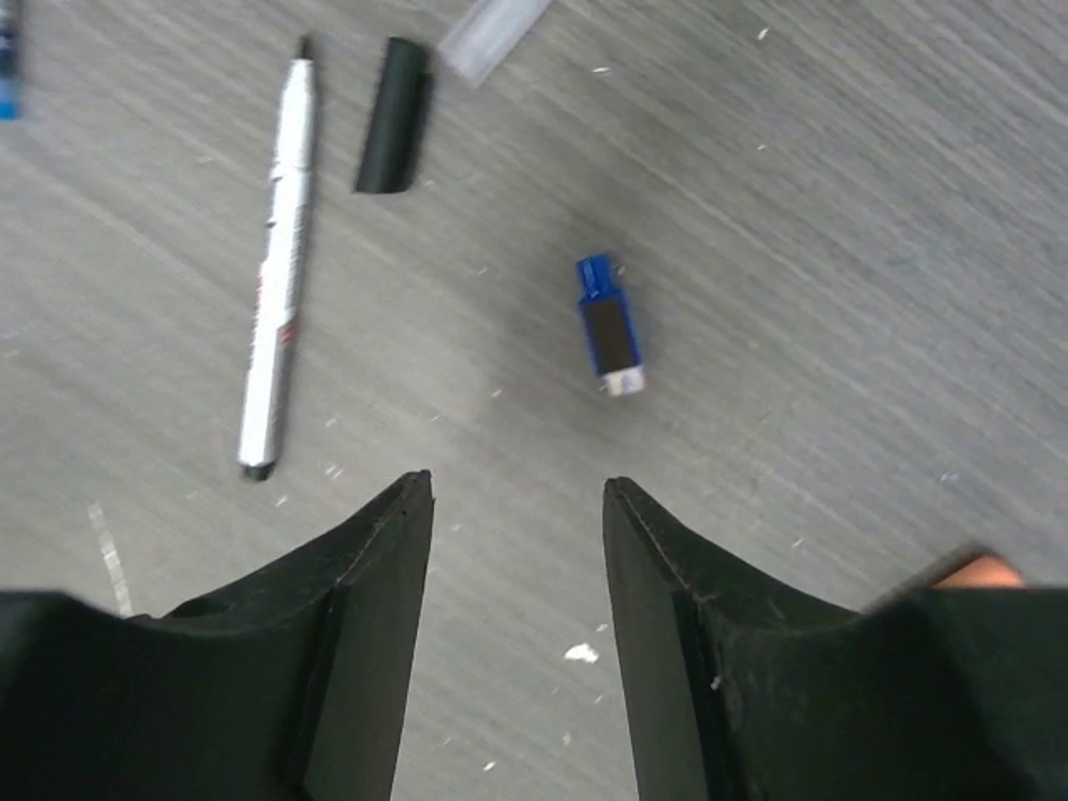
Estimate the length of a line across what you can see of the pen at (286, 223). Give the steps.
Actual span: about 13.3 cm
Opposite edges: (256, 480), (308, 37)
Span in pixels = sqrt((308 - 256)^2 + (480 - 37)^2) = 446 px
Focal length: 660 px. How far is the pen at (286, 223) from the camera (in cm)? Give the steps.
Distance from the camera = focal length * actual span / span in pixels = 660 * 13.3 / 446 = 19.7 cm
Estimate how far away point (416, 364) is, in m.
0.206
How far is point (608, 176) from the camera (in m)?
0.183
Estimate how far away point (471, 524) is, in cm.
21.9
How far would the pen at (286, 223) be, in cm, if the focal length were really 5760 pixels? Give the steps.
Distance from the camera = focal length * actual span / span in pixels = 5760 * 13.3 / 446 = 171.8 cm
